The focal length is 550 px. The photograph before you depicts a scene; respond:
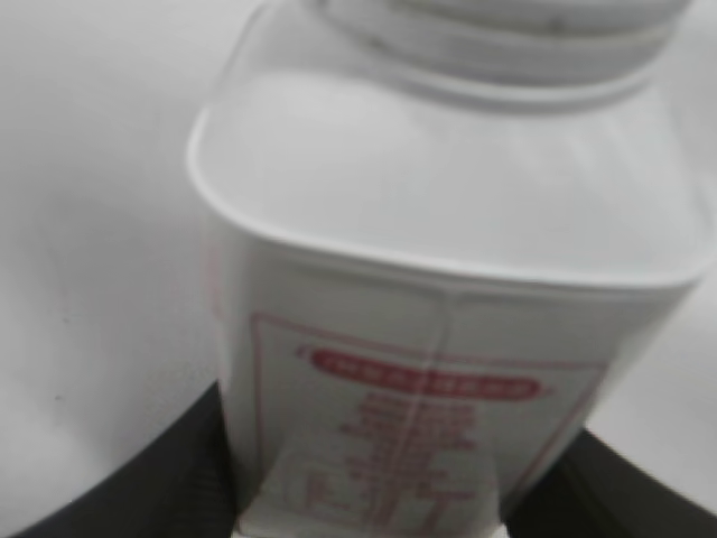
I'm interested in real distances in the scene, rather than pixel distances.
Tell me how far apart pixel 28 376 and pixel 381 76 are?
0.154 metres

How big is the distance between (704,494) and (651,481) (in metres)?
0.071

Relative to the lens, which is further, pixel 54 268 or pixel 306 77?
pixel 306 77

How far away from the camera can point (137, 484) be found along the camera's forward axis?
0.078 meters

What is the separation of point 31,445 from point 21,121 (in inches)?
4.66

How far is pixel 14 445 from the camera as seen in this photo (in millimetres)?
113

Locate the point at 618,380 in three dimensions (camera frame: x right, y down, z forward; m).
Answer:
(0.070, 0.035, 0.150)

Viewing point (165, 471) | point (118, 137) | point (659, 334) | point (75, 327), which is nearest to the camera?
point (165, 471)

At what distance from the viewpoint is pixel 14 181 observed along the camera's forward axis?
16.5 cm

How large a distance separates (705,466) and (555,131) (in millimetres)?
128

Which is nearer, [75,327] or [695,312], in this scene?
[75,327]

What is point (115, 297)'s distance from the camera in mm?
142

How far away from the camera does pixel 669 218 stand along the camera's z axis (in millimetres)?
198

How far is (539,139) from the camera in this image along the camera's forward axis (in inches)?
8.31

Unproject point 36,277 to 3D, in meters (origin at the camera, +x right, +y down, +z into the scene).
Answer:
(-0.083, 0.007, 0.143)

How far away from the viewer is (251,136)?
0.190 metres

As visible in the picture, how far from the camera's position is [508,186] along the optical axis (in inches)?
7.56
